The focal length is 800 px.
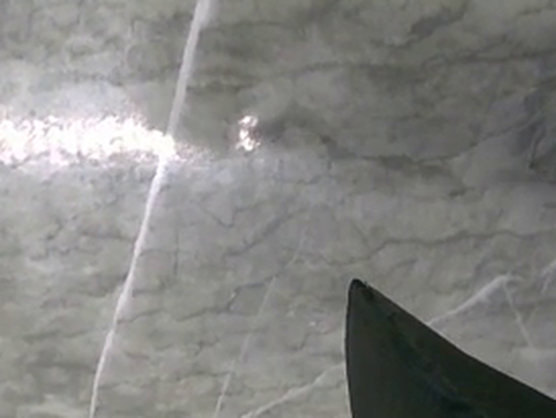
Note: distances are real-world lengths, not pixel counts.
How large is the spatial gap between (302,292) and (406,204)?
1.35 inches

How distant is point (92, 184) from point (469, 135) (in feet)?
0.292

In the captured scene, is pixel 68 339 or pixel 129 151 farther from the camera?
pixel 68 339

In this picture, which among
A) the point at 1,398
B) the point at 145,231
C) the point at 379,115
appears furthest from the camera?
the point at 1,398

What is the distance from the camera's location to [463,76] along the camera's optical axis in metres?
0.171

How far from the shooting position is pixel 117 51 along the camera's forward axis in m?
0.180

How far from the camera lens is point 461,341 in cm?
19.8

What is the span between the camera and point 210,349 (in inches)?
8.30

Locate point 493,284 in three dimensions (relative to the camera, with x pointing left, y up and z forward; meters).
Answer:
(-0.049, -0.017, 0.190)

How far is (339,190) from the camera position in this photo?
0.186m

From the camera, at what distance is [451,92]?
0.173 m

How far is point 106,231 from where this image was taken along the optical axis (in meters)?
0.200

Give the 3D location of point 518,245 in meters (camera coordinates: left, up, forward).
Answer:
(-0.053, -0.008, 0.185)

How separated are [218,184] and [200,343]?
0.152 ft

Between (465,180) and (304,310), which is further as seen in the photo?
(304,310)

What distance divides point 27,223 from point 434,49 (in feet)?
0.358

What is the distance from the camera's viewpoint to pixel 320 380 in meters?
0.209

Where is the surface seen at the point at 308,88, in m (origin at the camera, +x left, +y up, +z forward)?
(-0.006, 0.026, 0.177)

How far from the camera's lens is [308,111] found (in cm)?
17.9

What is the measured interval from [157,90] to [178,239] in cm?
3.8

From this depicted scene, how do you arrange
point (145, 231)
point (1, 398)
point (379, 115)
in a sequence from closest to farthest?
1. point (379, 115)
2. point (145, 231)
3. point (1, 398)

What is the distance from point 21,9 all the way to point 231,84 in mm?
52
